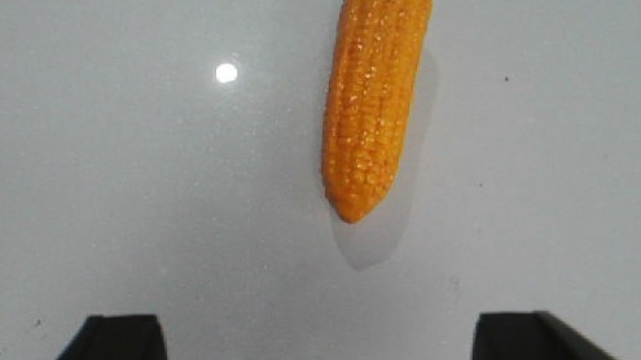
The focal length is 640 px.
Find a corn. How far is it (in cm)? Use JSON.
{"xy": [387, 7], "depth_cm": 31.9}
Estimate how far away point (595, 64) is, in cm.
35.5
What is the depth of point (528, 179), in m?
0.331
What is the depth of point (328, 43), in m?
0.362
